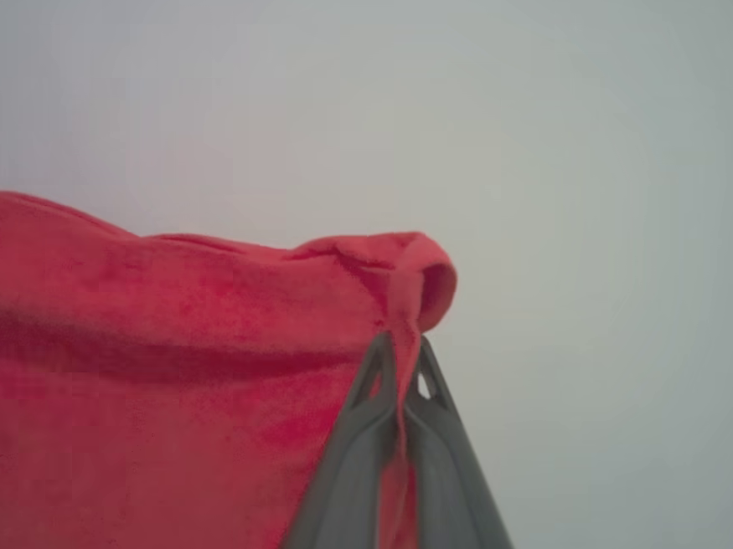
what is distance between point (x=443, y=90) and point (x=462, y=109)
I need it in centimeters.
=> 2.1cm or so.
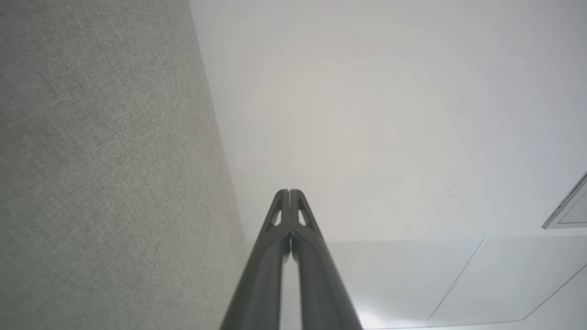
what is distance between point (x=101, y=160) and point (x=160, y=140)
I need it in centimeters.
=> 6.4cm or so.
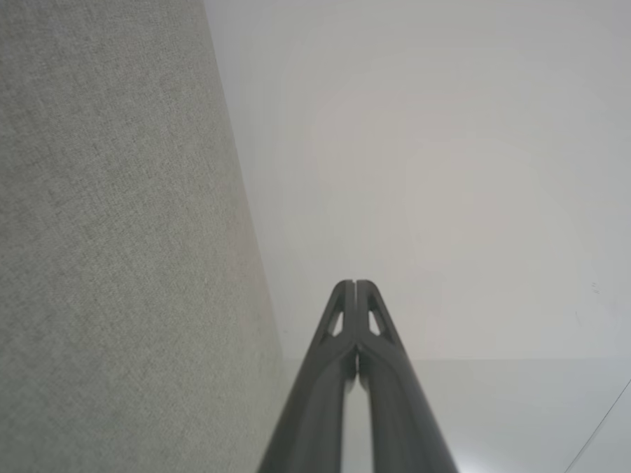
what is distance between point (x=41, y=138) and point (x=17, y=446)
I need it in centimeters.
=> 12.3cm or so.
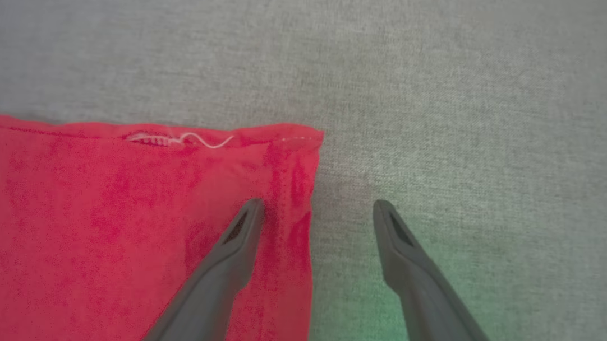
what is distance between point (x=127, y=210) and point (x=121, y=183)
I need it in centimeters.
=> 1.1cm or so.
